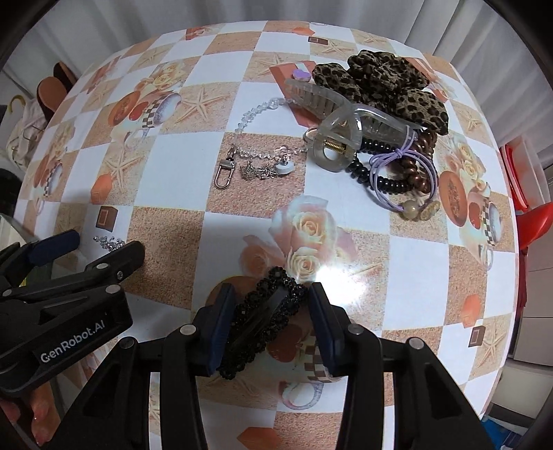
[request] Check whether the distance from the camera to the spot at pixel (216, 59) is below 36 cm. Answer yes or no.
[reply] Yes
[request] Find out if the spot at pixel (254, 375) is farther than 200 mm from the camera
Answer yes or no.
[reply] No
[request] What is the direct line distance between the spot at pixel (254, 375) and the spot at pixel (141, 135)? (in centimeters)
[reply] 21.9 cm
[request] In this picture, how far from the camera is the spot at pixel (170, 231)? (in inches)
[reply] 5.4 in
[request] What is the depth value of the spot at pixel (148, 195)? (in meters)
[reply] 0.144 m
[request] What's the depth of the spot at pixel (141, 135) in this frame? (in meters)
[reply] 0.156 m
